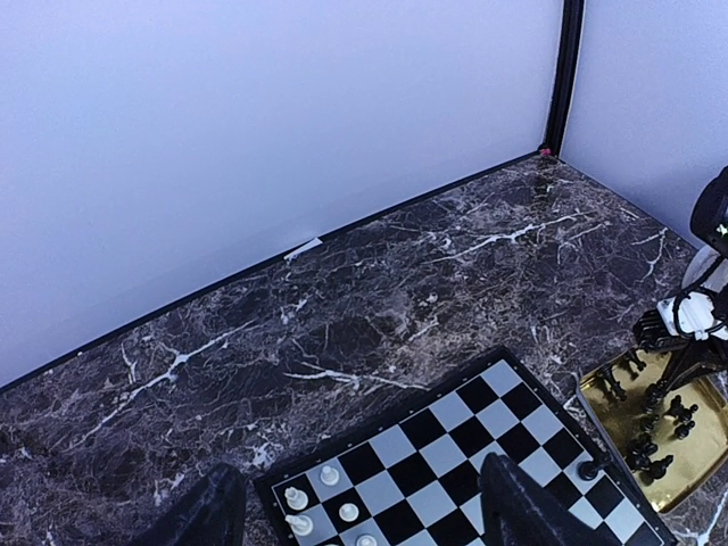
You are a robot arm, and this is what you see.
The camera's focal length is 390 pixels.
- Is the distance from the camera to the spot at pixel column 464, row 106 smaller than the distance from the camera to the spot at pixel column 132, row 134?
A) Yes
B) No
- B
